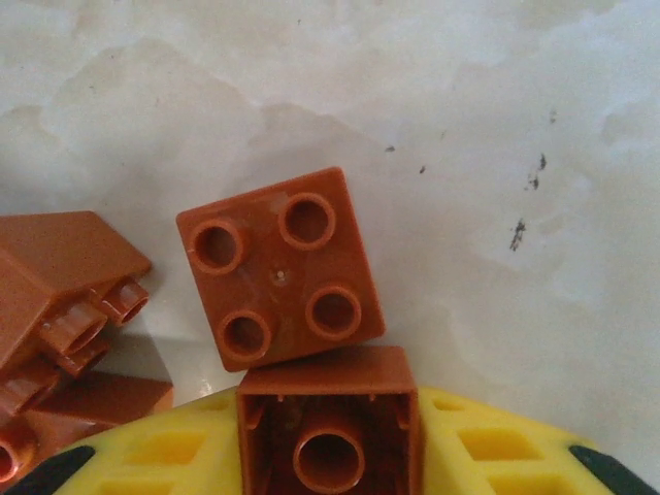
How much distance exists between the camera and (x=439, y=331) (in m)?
0.09

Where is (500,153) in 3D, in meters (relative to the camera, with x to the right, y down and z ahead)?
(0.036, -0.021, 0.086)

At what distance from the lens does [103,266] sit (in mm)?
79

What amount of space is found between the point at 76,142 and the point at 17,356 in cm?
4.9

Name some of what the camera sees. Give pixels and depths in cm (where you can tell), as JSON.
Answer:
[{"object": "orange-brown brick", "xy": [328, 433]}, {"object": "four-stud brick", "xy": [278, 268], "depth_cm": 7.1}]

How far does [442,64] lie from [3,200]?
105 mm

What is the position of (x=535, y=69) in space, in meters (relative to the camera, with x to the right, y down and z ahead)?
(0.043, -0.038, 0.083)

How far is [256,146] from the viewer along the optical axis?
0.293 ft

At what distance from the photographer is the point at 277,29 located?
0.09m

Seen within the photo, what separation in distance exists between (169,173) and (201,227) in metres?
0.03

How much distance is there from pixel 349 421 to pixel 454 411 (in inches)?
0.78

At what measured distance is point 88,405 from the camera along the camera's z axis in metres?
0.08

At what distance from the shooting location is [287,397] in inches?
3.30

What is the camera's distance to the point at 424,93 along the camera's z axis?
0.280ft

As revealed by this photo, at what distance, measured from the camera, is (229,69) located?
0.287 ft
